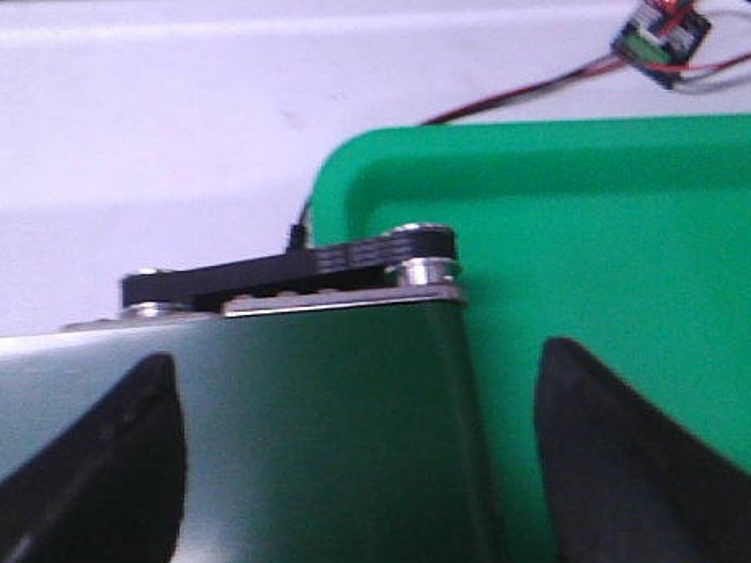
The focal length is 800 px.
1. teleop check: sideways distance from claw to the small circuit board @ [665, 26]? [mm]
Right: 153 mm
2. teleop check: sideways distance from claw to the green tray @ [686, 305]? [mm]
Right: 140 mm
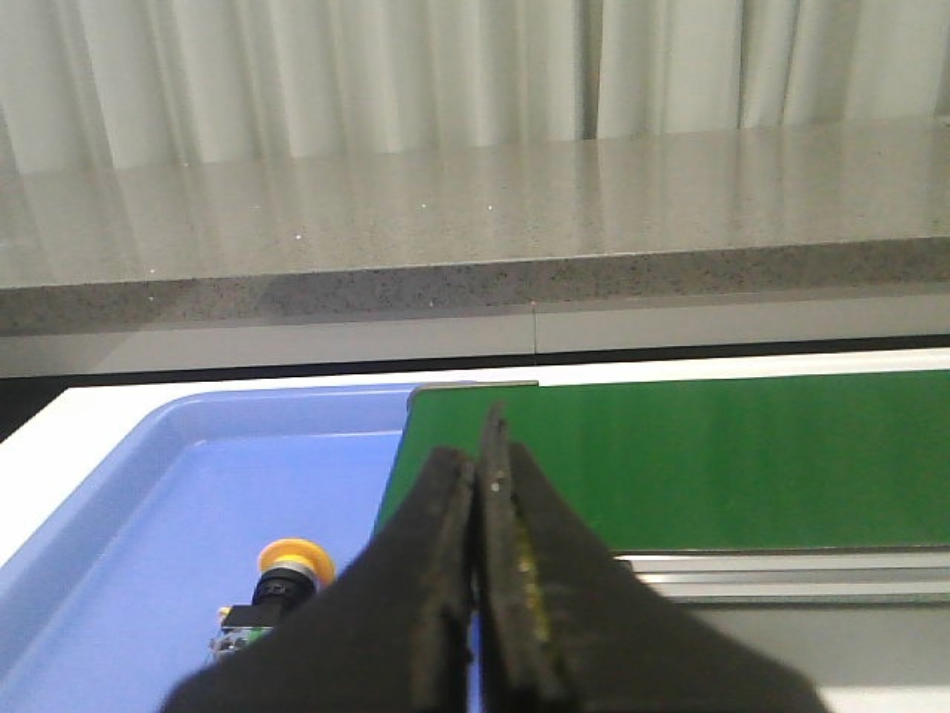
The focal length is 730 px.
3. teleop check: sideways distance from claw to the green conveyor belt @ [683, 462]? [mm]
Right: 103 mm
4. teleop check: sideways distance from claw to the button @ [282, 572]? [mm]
Left: 89 mm
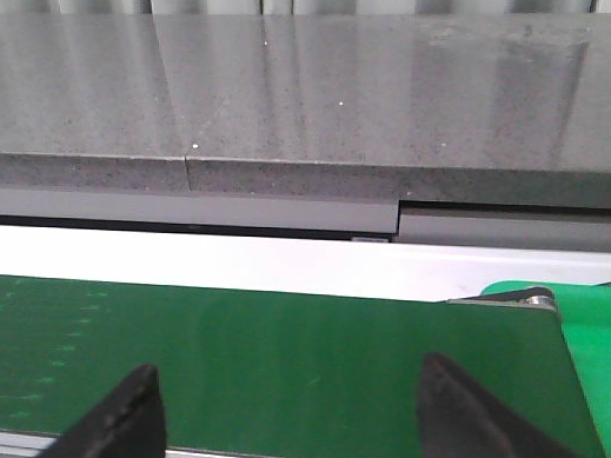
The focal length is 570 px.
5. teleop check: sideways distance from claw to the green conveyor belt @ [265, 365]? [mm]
Left: 15 mm
